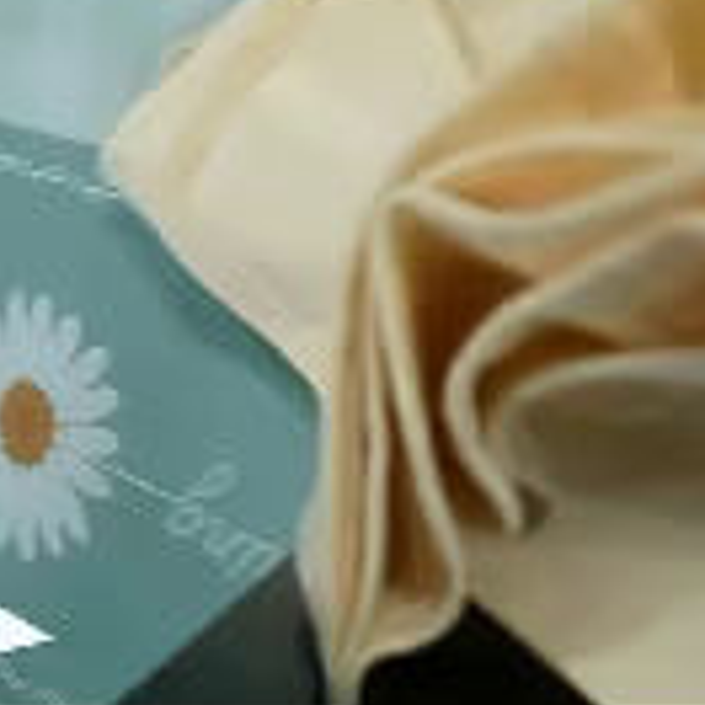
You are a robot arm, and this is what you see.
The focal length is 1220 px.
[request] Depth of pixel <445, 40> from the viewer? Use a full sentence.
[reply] From the lens, pixel <445, 40> is about 16.6 in away.
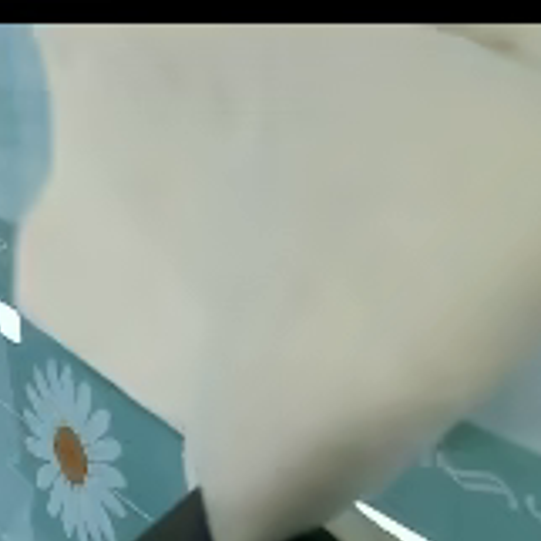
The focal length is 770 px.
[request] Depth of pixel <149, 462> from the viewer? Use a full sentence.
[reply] From the lens, pixel <149, 462> is about 16.4 in away.
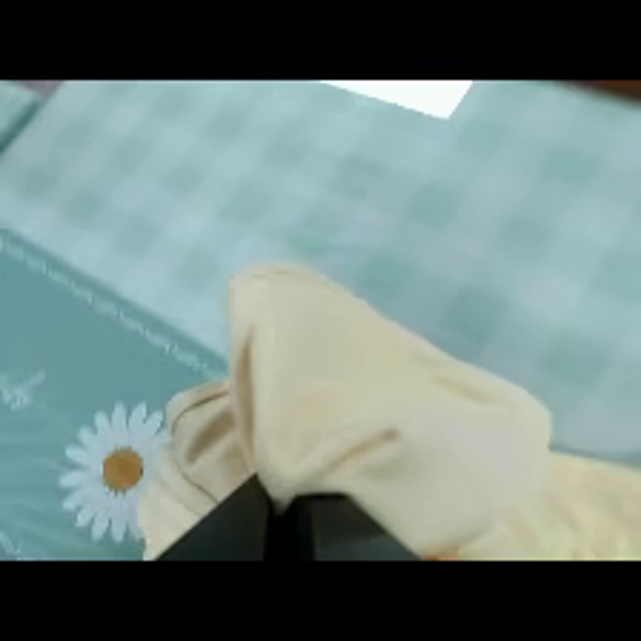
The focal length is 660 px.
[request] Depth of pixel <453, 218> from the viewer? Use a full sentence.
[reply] From the lens, pixel <453, 218> is about 22.3 in away.
